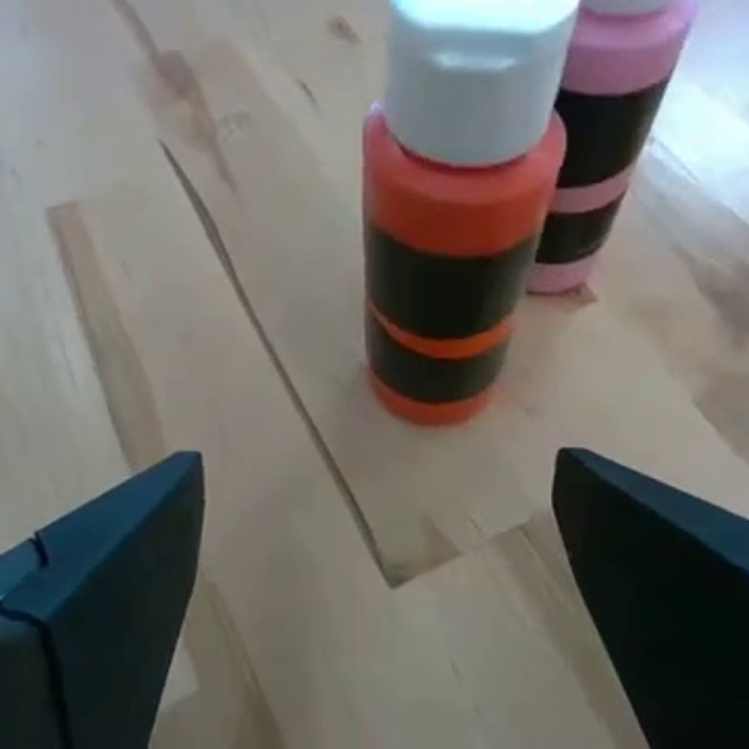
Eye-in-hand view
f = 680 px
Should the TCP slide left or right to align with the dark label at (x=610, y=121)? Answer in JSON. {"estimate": "right"}
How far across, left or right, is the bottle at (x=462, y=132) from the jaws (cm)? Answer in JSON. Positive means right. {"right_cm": 0.9}
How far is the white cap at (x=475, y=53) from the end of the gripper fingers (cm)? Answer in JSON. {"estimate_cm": 6.4}
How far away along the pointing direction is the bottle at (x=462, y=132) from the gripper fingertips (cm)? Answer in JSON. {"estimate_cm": 0.8}
